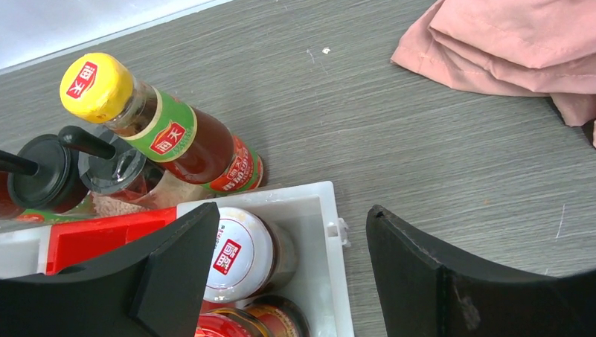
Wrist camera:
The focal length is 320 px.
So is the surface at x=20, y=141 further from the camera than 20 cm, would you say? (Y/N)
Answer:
Y.
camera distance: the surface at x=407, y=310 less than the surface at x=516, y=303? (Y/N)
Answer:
N.
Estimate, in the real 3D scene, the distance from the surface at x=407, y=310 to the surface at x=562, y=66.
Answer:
25.8 cm.
